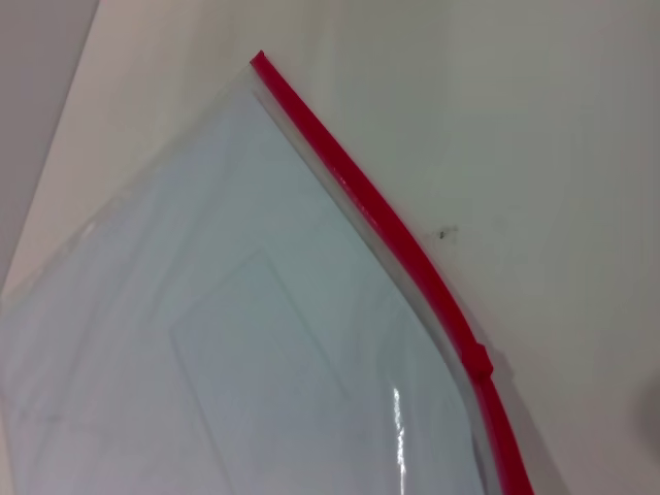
Is the bag at (207, 341) nearer than 20in to the camera or not? True or false?
True
Which is farther out, the zipper at (382, 217) or the spot at pixel (196, 217)?
The spot at pixel (196, 217) is farther.
Depth of the small red slider at (480, 359) from the viewer? Roughly is fine.
Roughly 9in from the viewpoint.
Camera distance of the spot at pixel (463, 436)? Roughly is fine.
It's roughly 9in from the lens.
So how far away from us is the spot at pixel (625, 296) in this picture? Roughly is fine.
I'd estimate 8in.
Is it the spot at pixel (424, 21) or the spot at pixel (474, 460) that's closer to the camera?
The spot at pixel (474, 460) is nearer the lens.
Need depth of the spot at pixel (475, 237) from the camera. Roughly is fine.
It's 10in away.
What is the Euclidean distance between the zipper at (382, 217) and the spot at pixel (474, 460)? Roughly is fine.
Looks like 4in.
